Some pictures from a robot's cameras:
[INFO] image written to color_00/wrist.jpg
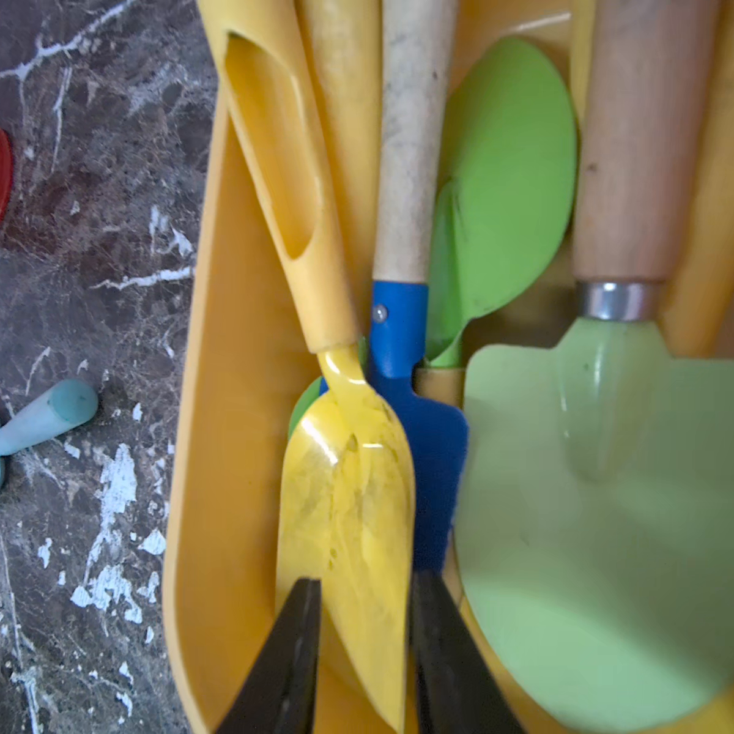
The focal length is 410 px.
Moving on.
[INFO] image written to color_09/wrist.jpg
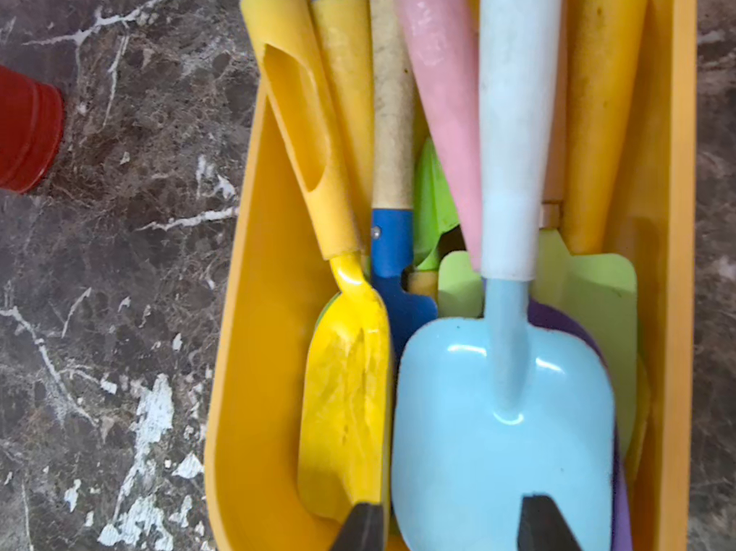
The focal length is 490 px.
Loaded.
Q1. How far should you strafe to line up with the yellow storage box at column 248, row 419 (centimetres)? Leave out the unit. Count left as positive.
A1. +7.8

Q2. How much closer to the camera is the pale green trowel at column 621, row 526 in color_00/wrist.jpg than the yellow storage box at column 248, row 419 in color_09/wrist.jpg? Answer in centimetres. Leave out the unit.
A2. 8.9

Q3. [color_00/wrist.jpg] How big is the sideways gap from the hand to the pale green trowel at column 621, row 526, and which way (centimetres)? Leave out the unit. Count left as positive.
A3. -6.7

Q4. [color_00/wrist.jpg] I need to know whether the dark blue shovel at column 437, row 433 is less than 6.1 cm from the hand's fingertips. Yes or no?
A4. Yes.

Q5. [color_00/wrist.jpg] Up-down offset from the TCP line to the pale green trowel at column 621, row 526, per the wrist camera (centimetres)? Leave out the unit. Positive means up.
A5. +0.7

